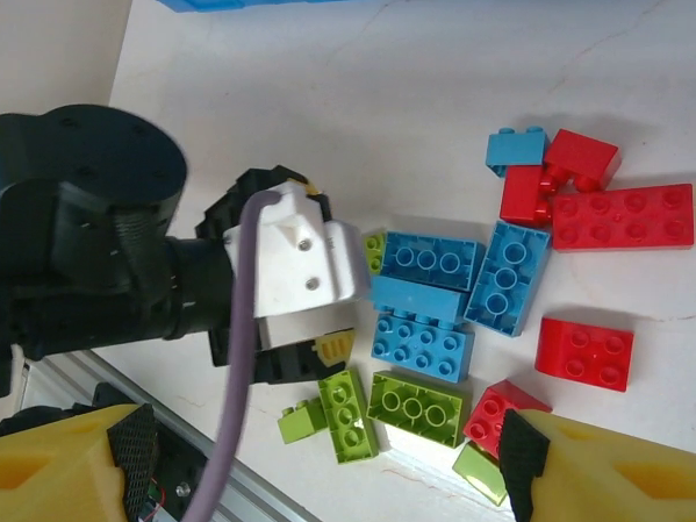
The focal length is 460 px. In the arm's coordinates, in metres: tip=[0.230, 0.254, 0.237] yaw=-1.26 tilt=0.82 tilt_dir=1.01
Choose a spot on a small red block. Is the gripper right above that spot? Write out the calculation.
Small red block: pixel (592, 355)
Spot straight below the gripper: (533, 362)
Gap right in the image ~ 0.031 m
Gap up in the image ~ 0.006 m
Image right, in the arm's axes = (cos(yaw), sin(yaw)) = (cos(-1.26), sin(-1.26)) = (0.306, -0.952)
Image up, in the arm's axes = (-sin(yaw), cos(yaw)) = (0.952, 0.306)
Move = gap right * image right + gap up * image up = 0.031 * (0.306, -0.952) + 0.006 * (0.952, 0.306) = (0.015, -0.028) m
Goal = tip + move = (0.230, 0.254) + (0.015, -0.028) = (0.245, 0.226) m
Length of the move = sqrt(0.015**2 + (-0.028)**2) = 0.032 m
Lined up (within 0.02 m)? 0.032 >= 0.02, so no
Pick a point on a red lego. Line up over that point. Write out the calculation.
Red lego: pixel (640, 217)
Spot straight below the gripper: (533, 362)
Gap right in the image ~ 0.058 m
Gap up in the image ~ 0.077 m
Image right, in the arm's axes = (cos(yaw), sin(yaw)) = (cos(-1.26), sin(-1.26)) = (0.306, -0.952)
Image up, in the arm's axes = (-sin(yaw), cos(yaw)) = (0.952, 0.306)
Move = gap right * image right + gap up * image up = 0.058 * (0.306, -0.952) + 0.077 * (0.952, 0.306) = (0.091, -0.032) m
Goal = tip + move = (0.230, 0.254) + (0.091, -0.032) = (0.321, 0.222) m
Length of the move = sqrt(0.091**2 + (-0.032)**2) = 0.096 m
Lined up to begin with (within 0.02 m)? 0.096 >= 0.02, so no
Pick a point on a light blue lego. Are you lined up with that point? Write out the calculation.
Light blue lego: pixel (518, 250)
Spot straight below the gripper: (533, 362)
Gap right in the image ~ -0.004 m
Gap up in the image ~ 0.066 m
Image right, in the arm's axes = (cos(yaw), sin(yaw)) = (cos(-1.26), sin(-1.26)) = (0.306, -0.952)
Image up, in the arm's axes = (-sin(yaw), cos(yaw)) = (0.952, 0.306)
Move = gap right * image right + gap up * image up = -0.004 * (0.306, -0.952) + 0.066 * (0.952, 0.306) = (0.062, 0.024) m
Goal = tip + move = (0.230, 0.254) + (0.062, 0.024) = (0.292, 0.278) m
Length of the move = sqrt(0.062**2 + 0.024**2) = 0.066 m
Lined up (within 0.02 m)? 0.066 >= 0.02, so no
